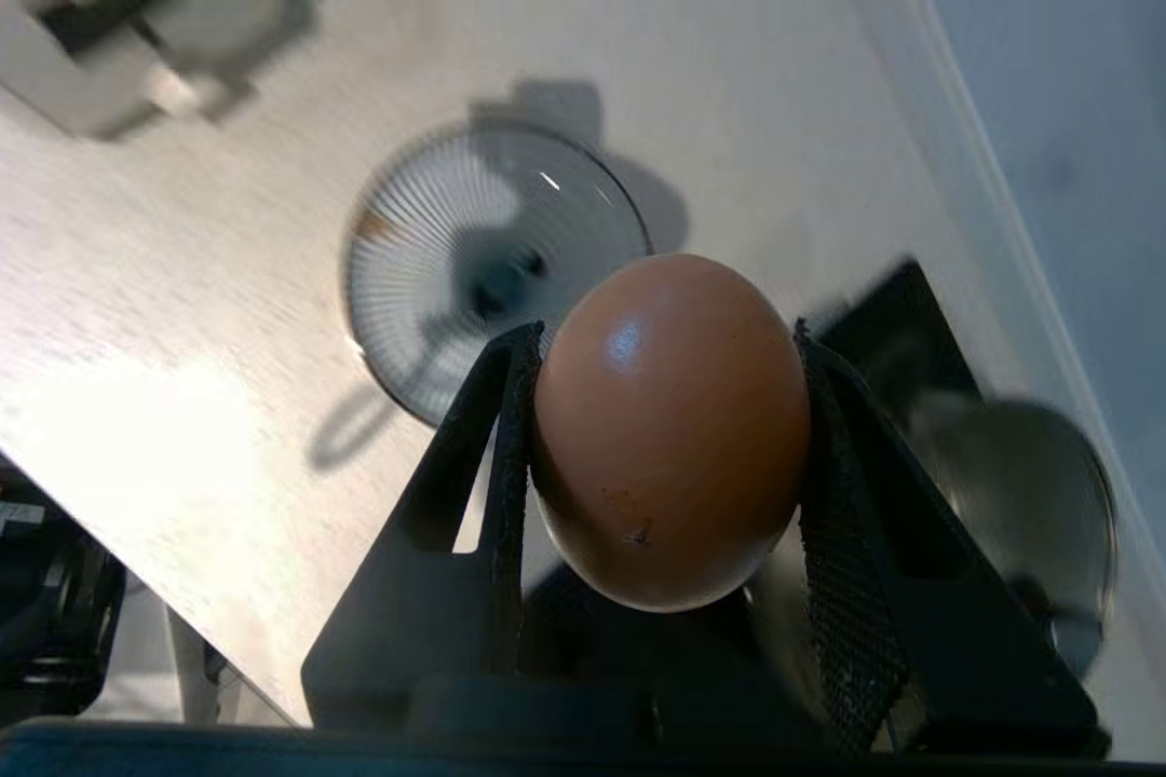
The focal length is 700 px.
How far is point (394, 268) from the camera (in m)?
0.379
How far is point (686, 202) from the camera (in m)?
0.441
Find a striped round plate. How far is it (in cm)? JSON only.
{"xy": [410, 269], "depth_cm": 38.2}
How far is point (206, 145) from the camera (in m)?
0.342
